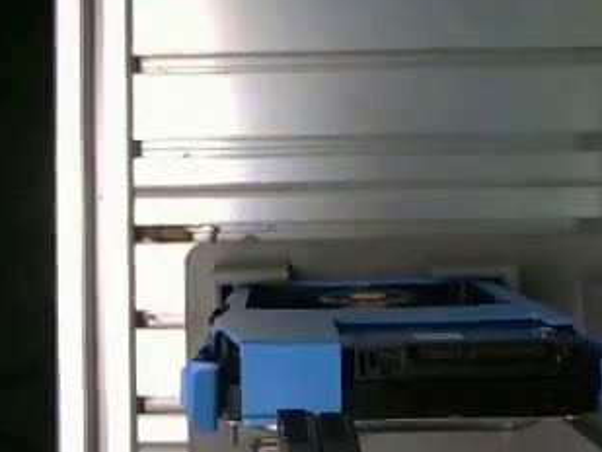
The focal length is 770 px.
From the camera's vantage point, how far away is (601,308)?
337 mm

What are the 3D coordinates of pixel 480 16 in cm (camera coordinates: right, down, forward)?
(8.4, -9.8, 35.6)

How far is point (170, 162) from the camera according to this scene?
1.173 feet

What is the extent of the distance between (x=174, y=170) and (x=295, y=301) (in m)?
0.101

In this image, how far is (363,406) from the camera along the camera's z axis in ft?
0.684

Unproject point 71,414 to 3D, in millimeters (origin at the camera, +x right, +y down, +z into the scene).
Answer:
(-107, 87, 362)

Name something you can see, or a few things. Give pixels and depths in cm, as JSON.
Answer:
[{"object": "blue plastic bracket", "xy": [279, 380], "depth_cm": 20.3}, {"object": "disk", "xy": [417, 359], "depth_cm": 20.9}]

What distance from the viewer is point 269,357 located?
20.3 cm

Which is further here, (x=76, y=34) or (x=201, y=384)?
(x=76, y=34)

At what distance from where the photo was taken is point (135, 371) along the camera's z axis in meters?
0.365

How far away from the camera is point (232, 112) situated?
35.7 cm

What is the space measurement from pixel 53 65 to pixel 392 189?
3.061 ft

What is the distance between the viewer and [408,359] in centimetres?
20.9

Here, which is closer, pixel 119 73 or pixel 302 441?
pixel 302 441

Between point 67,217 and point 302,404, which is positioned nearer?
point 302,404

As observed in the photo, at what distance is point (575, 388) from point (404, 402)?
4.4 centimetres

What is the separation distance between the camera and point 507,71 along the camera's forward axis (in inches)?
14.11
